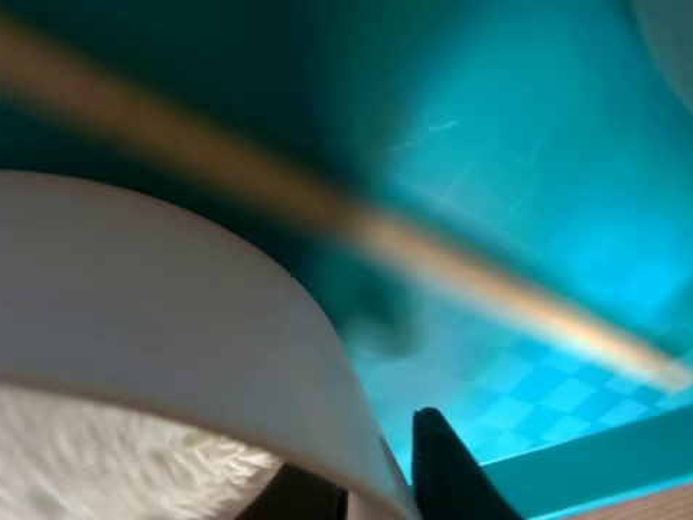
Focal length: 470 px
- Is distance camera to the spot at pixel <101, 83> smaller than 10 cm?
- Yes.
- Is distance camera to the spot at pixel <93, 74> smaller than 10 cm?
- Yes.
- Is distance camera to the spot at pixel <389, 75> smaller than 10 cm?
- Yes.
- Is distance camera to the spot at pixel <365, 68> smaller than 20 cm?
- Yes.
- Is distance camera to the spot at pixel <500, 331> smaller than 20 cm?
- Yes.
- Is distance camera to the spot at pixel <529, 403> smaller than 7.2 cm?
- No.
